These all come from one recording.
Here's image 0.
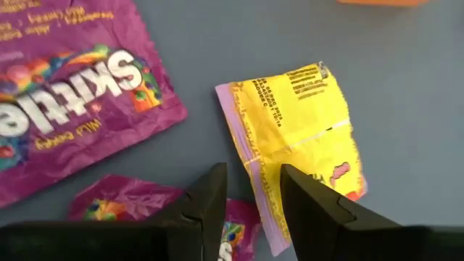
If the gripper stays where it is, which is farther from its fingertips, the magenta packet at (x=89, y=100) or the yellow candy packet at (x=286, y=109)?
The magenta packet
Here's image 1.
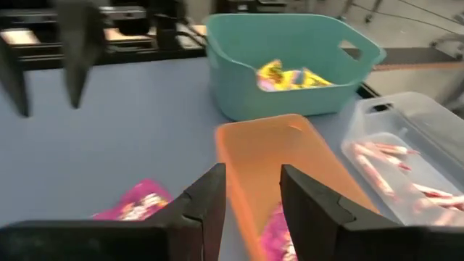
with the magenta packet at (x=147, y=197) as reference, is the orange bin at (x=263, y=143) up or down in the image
Up
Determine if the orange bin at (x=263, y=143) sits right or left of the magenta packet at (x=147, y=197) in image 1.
Right
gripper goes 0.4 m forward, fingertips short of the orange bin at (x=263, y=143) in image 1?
No
